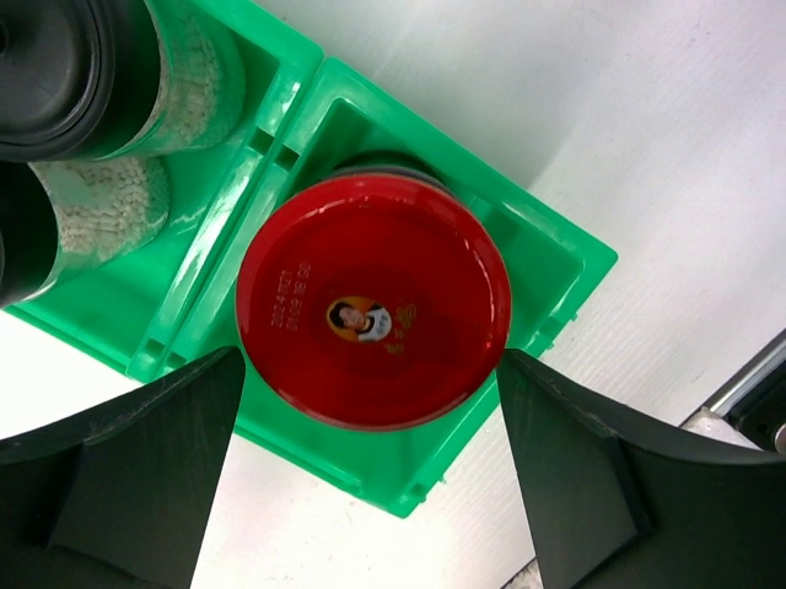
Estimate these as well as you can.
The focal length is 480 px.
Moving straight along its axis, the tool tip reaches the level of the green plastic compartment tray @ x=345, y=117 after 6.4cm.
